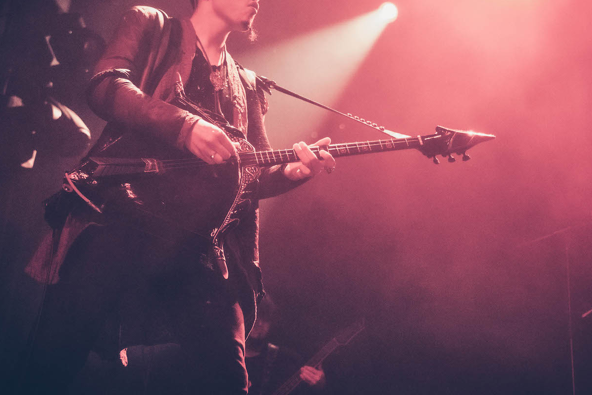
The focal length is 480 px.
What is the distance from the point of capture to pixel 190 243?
1.57 m

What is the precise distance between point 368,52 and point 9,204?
126 inches

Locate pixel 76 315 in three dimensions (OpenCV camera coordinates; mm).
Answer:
(-640, 345, 1371)

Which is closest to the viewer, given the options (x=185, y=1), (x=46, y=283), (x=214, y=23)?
(x=46, y=283)

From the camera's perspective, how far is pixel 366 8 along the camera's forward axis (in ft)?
14.5

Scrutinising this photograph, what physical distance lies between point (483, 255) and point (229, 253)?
3.34 metres

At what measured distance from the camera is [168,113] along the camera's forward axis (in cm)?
150

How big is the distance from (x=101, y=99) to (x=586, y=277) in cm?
466

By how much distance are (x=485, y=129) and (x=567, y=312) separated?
5.82 feet

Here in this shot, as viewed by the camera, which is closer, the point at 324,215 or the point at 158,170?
the point at 158,170

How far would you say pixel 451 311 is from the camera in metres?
4.28

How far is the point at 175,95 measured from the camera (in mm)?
1690

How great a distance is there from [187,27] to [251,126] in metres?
0.47

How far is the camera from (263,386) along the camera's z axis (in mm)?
3527

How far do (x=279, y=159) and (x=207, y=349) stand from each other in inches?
29.4

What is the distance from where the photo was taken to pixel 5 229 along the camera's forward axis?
2.75 m

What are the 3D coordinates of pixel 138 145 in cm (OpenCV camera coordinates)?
(-55, -18, 164)

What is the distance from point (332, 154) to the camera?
80.7 inches

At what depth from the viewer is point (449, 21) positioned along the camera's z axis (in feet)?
14.7

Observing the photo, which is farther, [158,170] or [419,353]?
[419,353]

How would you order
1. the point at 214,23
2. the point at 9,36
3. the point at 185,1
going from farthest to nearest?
the point at 185,1 → the point at 9,36 → the point at 214,23

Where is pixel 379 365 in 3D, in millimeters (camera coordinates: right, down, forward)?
(693, 1400, 4056)

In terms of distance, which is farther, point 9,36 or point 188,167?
point 9,36
